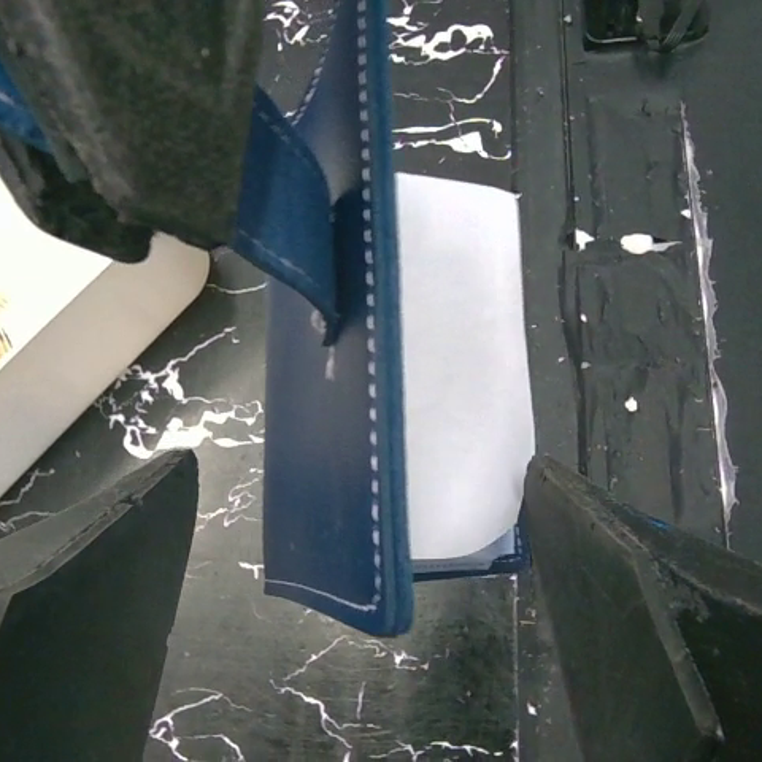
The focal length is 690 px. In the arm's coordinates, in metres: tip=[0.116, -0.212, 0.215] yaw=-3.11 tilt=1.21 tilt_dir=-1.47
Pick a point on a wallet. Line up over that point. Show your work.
Wallet: pixel (381, 246)
Spot straight below the gripper: (356, 469)
Error right in the picture ~ 0.015 m
Error up in the picture ~ 0.017 m
Picture right, in the arm's axes = (cos(yaw), sin(yaw)) = (cos(-3.11), sin(-3.11)) = (-1.000, -0.032)
Picture up, in the arm's axes = (-sin(yaw), cos(yaw)) = (0.032, -1.000)
Move = error right * picture right + error up * picture up = 0.015 * (-1.000, -0.032) + 0.017 * (0.032, -1.000) = (-0.014, -0.017) m
New position = tip + move = (0.116, -0.212) + (-0.014, -0.017) = (0.102, -0.229) m
Distance to move = sqrt((-0.014)**2 + (-0.017)**2) = 0.022 m
Lined up before moving (within 0.02 m)? 0.022 >= 0.02, so no
